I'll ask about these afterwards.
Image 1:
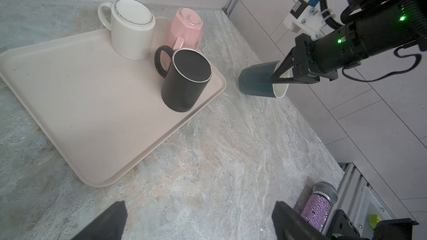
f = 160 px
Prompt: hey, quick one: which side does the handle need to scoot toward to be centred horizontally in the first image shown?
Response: Right.

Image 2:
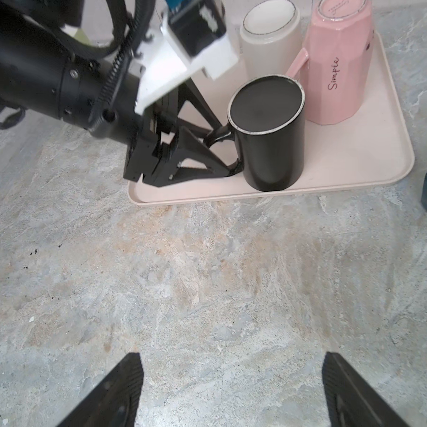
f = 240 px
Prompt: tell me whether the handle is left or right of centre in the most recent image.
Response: Right.

